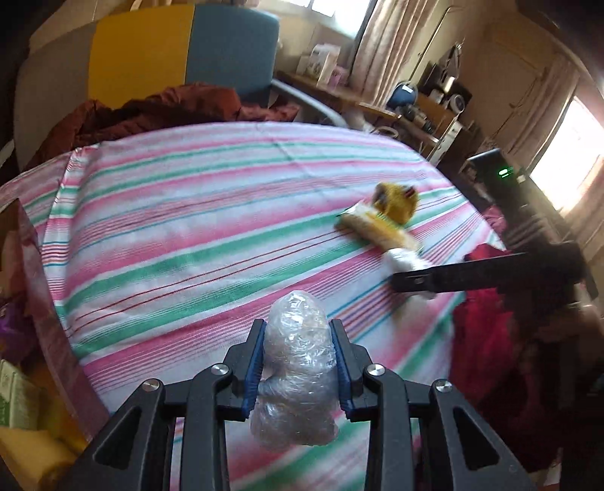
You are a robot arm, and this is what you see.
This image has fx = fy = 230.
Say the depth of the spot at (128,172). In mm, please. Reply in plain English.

Close to 222mm.

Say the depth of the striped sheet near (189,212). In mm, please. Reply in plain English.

Close to 214mm.

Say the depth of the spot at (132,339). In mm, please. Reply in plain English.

Close to 127mm.

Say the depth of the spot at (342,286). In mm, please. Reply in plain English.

Close to 213mm.

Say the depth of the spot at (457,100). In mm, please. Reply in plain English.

Close to 1421mm.

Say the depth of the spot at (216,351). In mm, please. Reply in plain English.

Close to 145mm.

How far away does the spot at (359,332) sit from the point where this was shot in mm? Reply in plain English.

It's about 187mm away.

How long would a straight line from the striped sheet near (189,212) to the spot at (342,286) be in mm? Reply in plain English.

approx 168mm

